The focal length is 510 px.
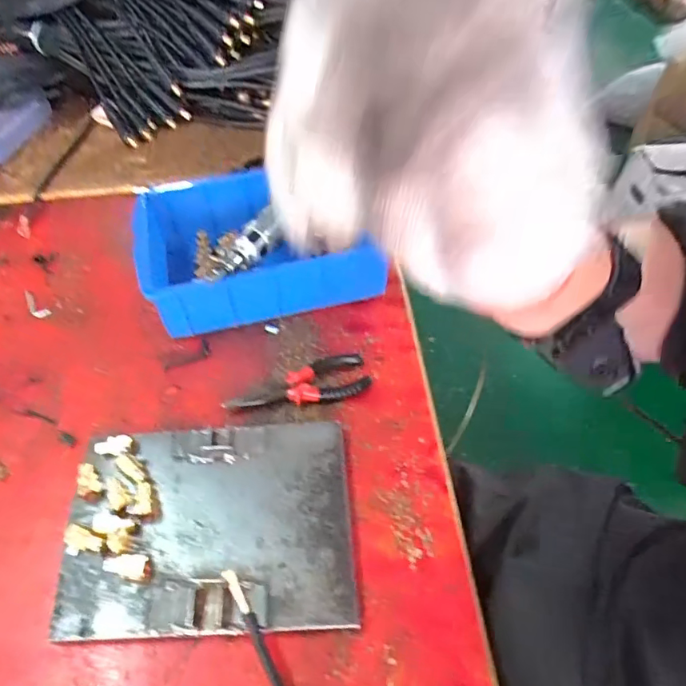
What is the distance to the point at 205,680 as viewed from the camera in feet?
1.228

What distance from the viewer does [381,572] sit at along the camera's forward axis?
42.7cm

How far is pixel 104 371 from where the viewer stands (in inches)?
22.56

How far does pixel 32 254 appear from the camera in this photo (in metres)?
0.695

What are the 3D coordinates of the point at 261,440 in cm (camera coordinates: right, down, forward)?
(-8.1, 9.8, 49.4)

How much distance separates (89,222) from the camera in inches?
29.66

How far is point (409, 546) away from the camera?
44.5 cm

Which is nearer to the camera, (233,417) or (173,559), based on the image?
(173,559)

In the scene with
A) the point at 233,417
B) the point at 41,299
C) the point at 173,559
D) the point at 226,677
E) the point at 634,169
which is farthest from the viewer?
the point at 634,169

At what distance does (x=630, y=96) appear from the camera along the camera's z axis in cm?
211.7

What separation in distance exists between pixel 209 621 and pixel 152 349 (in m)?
0.314

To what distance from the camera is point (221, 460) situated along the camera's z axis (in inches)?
18.94

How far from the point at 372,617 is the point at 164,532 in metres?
0.197

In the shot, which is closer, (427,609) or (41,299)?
(427,609)

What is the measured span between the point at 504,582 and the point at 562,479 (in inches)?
6.23

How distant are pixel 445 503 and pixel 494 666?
0.451 feet

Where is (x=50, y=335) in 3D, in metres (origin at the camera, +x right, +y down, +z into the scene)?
(-0.363, -0.008, 0.609)

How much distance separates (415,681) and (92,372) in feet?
1.512

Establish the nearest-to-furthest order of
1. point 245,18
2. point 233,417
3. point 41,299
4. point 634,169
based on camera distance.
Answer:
point 233,417
point 41,299
point 245,18
point 634,169

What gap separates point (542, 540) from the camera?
47.8cm

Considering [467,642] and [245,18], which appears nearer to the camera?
[467,642]

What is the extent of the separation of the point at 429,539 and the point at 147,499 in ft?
0.853

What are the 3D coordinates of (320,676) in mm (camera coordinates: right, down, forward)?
(-18, 263, 378)
